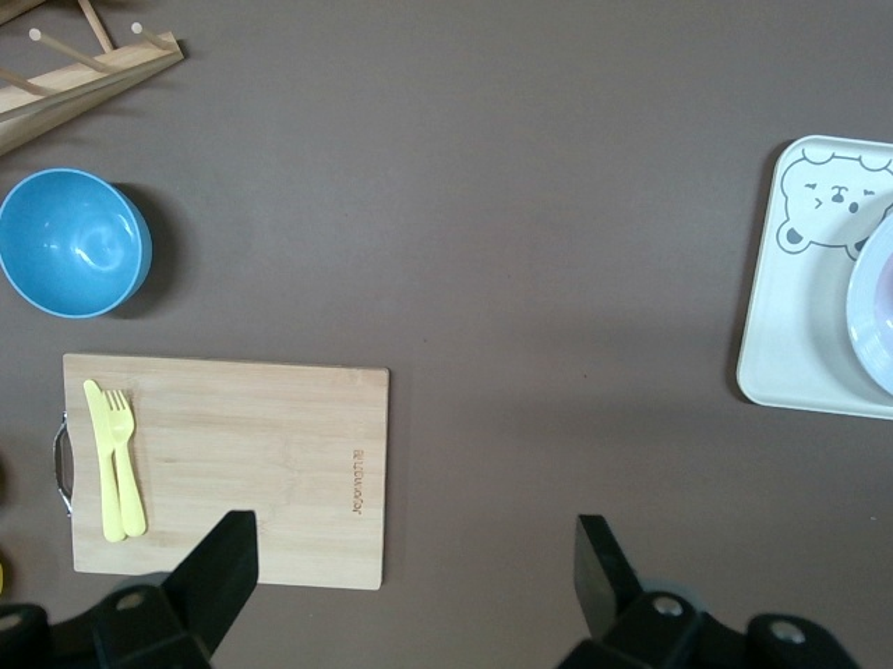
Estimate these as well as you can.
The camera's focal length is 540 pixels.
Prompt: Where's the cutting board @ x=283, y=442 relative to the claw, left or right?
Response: left

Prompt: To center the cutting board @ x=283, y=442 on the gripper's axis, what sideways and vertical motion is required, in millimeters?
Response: left 162 mm; down 77 mm

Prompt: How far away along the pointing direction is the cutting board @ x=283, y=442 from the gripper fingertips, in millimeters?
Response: 385 mm

